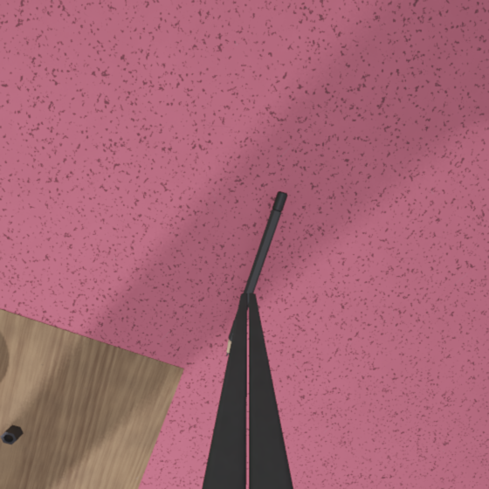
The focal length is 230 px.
which way to nudge the arm for the nut @ (x=11, y=434), left or right
Format: JSON
Answer: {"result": "left"}
gap between jaw tips and the pencil @ (x=262, y=251), in centimeters? A rough figure will do. Format: JSON
Answer: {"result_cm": 5}
In 3D, how far are the fingertips from the spot at (x=123, y=65), in centimeters? A rough figure will do. Format: JSON
Answer: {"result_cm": 18}
In the photo, does the spot at (x=43, y=79) appear to the left of the hand? Format: JSON
Answer: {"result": true}
Is the spot at (x=222, y=10) beyond where the jaws end up after a 20 cm advance along their pointing direction? Format: JSON
Answer: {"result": false}
Which way is the spot at (x=222, y=10) from the gripper, left or right? Format: JSON
Answer: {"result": "left"}
